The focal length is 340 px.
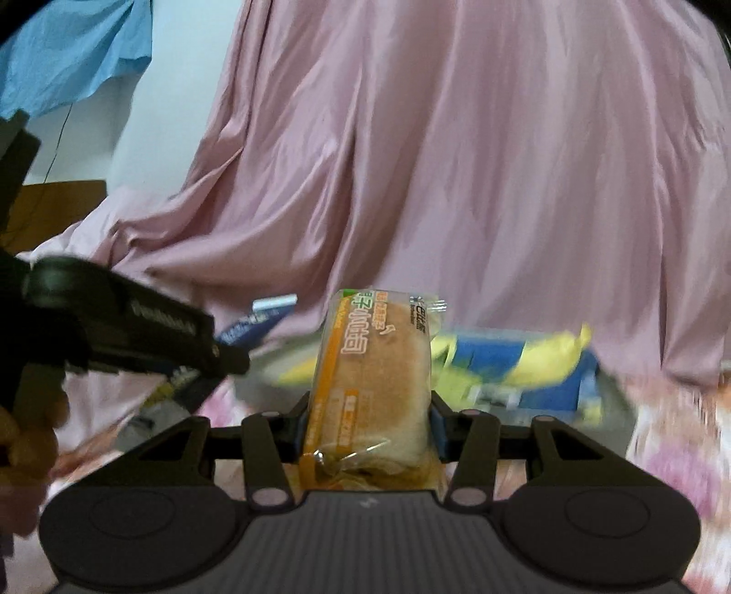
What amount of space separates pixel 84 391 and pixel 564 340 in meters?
0.601

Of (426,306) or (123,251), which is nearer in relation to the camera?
(426,306)

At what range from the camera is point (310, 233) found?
1.587 ft

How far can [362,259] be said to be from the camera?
565mm

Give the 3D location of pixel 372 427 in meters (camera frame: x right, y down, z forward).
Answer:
(0.001, 0.034, 0.101)

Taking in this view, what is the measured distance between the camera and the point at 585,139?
0.378 metres

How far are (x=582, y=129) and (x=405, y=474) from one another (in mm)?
528

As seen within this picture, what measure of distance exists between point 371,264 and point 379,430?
0.496 metres

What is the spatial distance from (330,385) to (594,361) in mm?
315

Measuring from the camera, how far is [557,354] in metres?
0.378

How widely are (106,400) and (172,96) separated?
1045 mm

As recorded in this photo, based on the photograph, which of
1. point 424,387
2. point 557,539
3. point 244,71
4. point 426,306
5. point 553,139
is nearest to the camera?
point 557,539

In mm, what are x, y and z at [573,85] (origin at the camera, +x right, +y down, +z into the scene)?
(306, -348, 350)

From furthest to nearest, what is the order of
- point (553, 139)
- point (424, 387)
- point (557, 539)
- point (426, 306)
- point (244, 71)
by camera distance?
point (244, 71)
point (553, 139)
point (426, 306)
point (424, 387)
point (557, 539)

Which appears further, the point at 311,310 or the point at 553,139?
the point at 311,310

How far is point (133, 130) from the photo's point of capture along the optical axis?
0.926 meters

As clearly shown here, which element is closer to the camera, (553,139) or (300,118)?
(553,139)

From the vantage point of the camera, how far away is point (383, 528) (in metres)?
0.048

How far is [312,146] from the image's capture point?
20.42 inches

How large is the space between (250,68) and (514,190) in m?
0.506

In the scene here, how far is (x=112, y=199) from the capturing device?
0.645 metres

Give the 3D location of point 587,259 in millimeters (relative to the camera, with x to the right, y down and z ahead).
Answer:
(343, -90, 450)

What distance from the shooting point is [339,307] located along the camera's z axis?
141 millimetres
